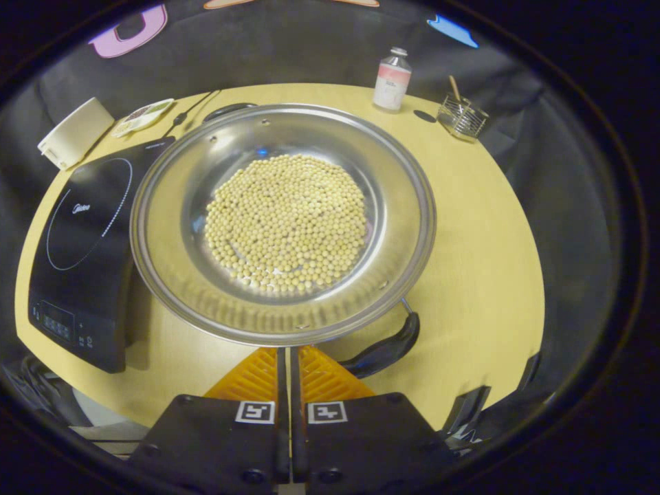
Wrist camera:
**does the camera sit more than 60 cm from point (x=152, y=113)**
Nope

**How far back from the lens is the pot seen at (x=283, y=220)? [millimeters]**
194

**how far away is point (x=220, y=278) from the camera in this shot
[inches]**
6.3

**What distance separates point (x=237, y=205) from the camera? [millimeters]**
193

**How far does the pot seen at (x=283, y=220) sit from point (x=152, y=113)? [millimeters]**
480

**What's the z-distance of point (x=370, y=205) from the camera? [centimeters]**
20.6

